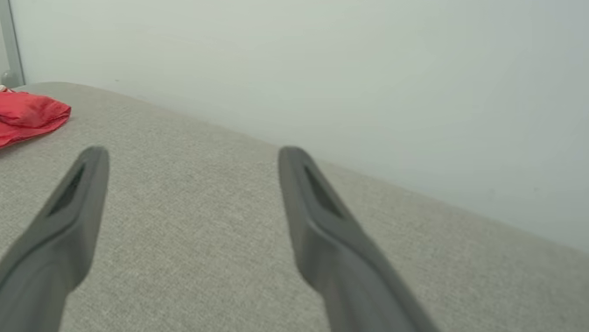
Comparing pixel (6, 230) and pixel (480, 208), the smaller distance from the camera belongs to pixel (6, 230).
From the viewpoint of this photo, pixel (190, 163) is 16.8 inches away.
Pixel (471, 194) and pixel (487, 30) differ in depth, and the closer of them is pixel (487, 30).
